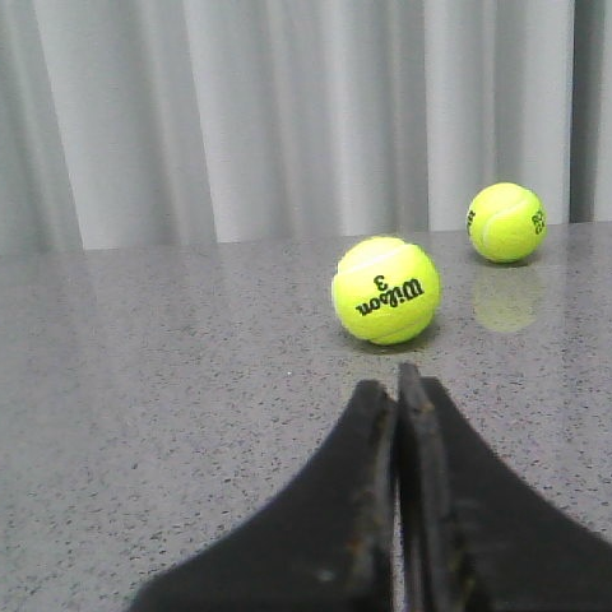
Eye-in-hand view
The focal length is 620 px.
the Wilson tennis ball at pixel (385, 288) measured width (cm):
6.6
